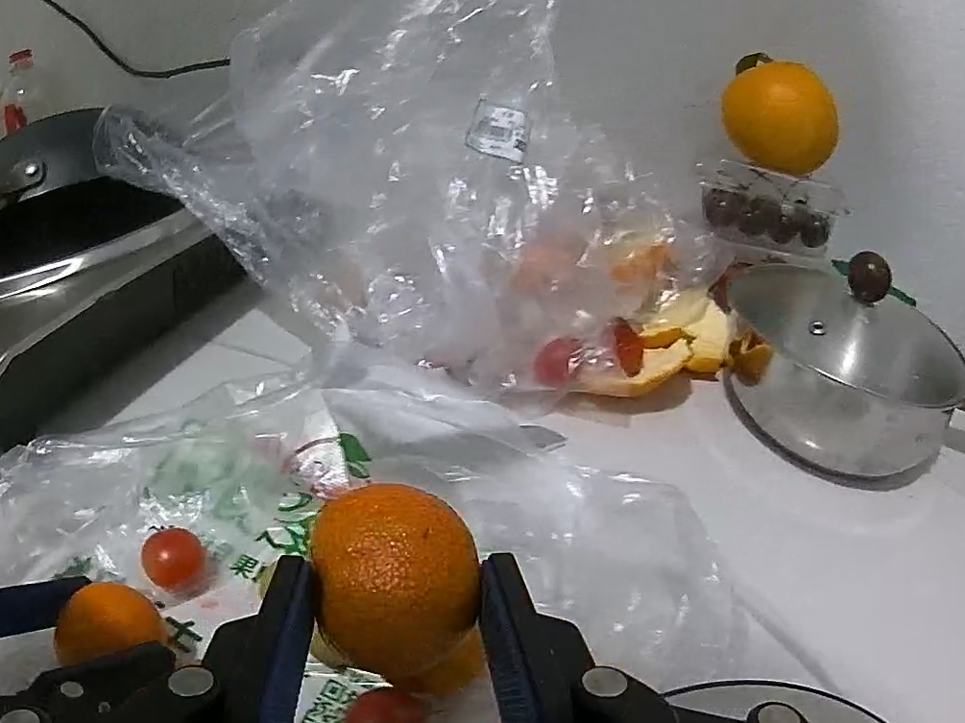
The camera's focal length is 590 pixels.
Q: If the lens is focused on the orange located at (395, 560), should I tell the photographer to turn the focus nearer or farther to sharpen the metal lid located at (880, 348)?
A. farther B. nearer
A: A
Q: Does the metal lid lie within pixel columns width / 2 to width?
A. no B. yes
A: B
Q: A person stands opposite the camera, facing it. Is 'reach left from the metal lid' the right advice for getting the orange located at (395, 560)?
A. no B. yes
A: A
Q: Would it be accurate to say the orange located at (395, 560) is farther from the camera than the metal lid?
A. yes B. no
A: B
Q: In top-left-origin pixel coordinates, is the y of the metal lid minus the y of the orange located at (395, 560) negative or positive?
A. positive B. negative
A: B
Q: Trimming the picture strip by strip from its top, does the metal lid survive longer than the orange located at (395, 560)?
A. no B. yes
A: A
